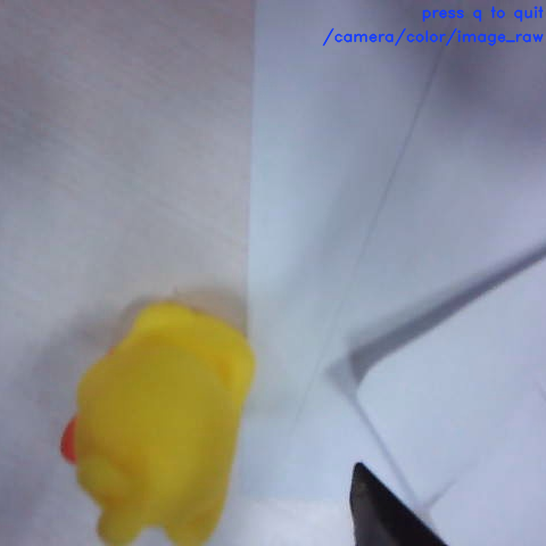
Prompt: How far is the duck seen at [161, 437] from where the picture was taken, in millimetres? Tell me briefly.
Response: Approximately 98 millimeters.

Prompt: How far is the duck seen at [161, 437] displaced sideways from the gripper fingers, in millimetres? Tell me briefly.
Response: Roughly 1 millimeter right for the duck seen at [161, 437].

